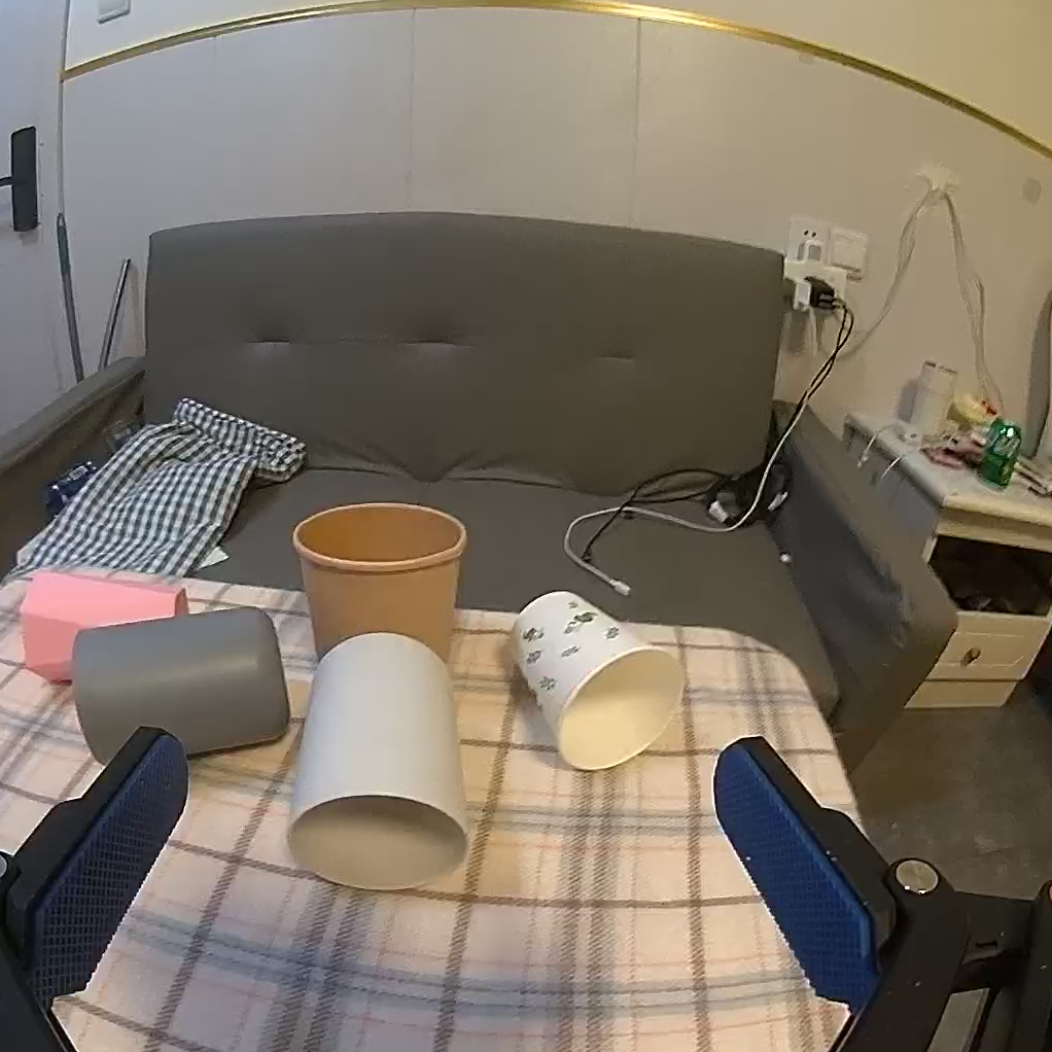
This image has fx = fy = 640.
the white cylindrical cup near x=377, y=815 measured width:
6 centimeters
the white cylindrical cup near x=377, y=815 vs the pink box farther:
the pink box
